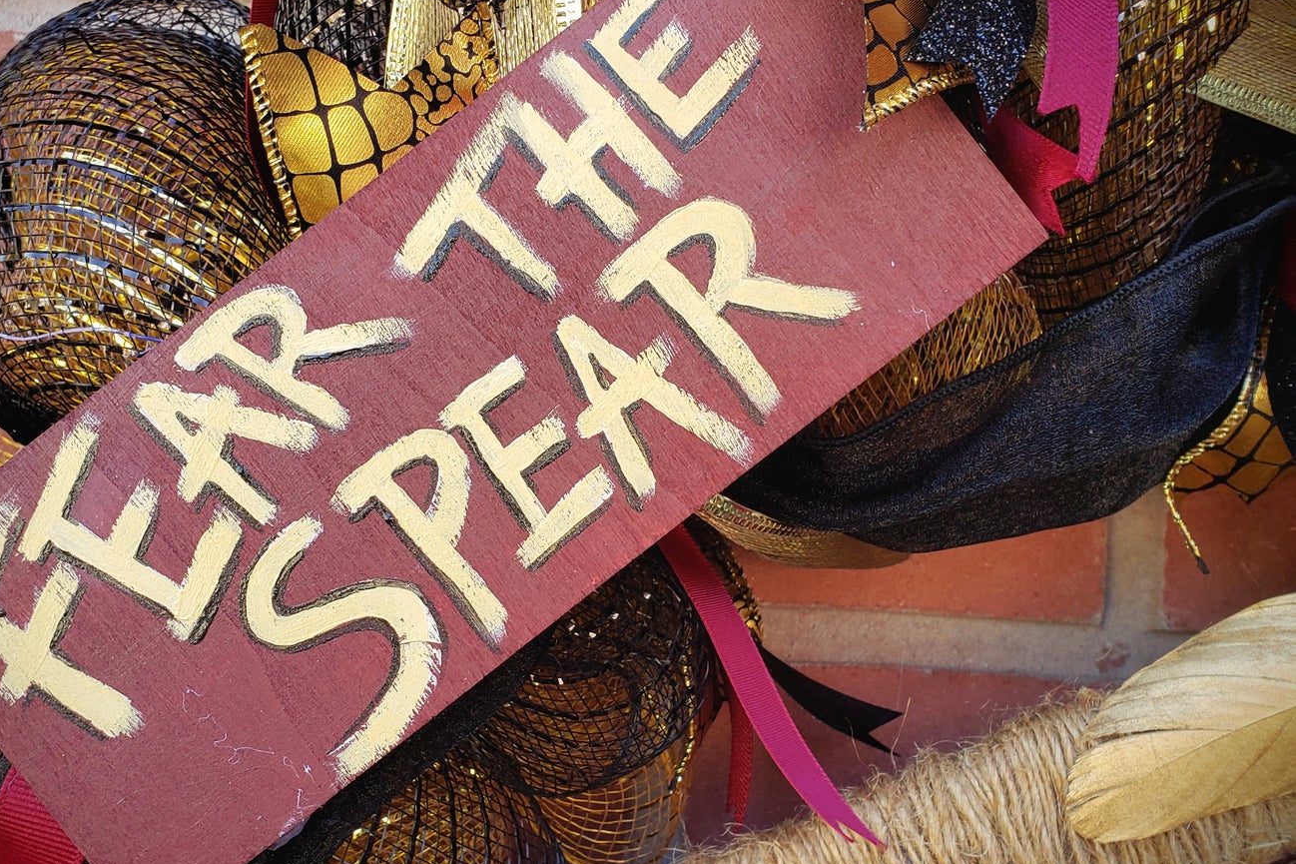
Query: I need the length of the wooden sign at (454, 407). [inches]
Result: 8.7 in.
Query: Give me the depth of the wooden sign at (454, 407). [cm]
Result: 28.6 cm.
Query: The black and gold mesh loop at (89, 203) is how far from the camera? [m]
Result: 0.308 m.
